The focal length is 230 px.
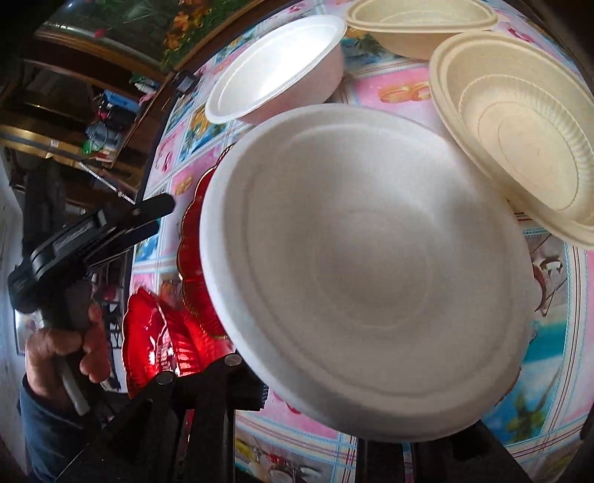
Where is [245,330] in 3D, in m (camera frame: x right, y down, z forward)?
(-0.013, 0.021, 0.060)

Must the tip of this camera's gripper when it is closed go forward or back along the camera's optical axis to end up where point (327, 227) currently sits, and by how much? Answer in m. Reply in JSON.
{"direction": "back", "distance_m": 0.022}

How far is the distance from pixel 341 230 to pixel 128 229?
0.147m

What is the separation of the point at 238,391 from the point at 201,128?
1.286 feet

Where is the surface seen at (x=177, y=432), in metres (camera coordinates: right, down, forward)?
(-0.034, 0.052, 0.045)

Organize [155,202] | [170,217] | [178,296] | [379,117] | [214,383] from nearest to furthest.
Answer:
[214,383]
[379,117]
[155,202]
[178,296]
[170,217]

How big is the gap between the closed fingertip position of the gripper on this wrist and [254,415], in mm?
124

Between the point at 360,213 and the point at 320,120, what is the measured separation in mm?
49

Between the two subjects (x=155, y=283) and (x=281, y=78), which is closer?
(x=281, y=78)

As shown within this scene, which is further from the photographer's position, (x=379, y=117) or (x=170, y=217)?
(x=170, y=217)

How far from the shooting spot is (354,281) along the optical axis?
10.0cm

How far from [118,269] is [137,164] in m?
1.712

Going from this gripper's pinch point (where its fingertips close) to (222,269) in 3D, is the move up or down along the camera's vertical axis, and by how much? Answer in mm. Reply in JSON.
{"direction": "up", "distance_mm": 32}

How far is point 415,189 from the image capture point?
0.099 meters

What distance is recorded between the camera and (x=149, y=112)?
101.4cm

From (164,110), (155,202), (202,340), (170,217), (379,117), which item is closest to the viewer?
(379,117)

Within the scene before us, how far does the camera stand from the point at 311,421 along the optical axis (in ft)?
0.467

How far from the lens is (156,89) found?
38.09 inches

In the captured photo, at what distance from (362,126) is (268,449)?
256mm

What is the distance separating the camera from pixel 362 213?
0.108 m

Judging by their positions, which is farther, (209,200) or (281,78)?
(281,78)

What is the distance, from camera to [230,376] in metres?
0.070

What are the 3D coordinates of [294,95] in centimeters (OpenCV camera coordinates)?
(0.1, -11.2, 13.0)

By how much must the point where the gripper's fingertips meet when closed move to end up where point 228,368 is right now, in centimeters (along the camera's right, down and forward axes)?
(-2.4, 0.4, -5.6)

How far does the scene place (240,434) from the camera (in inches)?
6.96

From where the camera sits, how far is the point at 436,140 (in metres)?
0.085

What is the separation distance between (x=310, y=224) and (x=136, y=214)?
0.413ft
